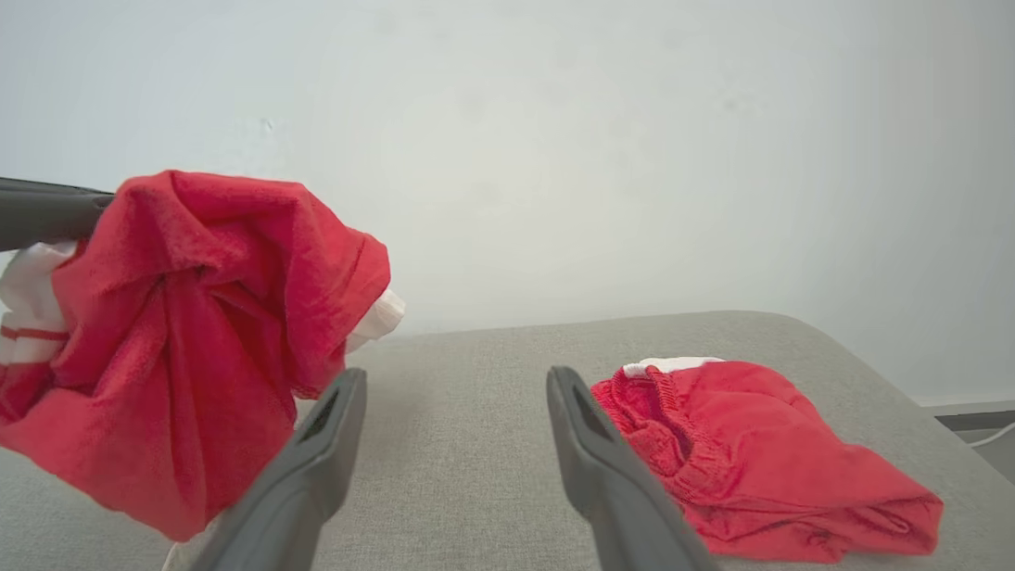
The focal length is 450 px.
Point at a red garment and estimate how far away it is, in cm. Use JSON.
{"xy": [222, 284], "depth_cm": 20.4}
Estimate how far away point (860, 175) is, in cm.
57.1
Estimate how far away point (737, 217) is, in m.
0.60
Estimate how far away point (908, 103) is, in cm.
53.1
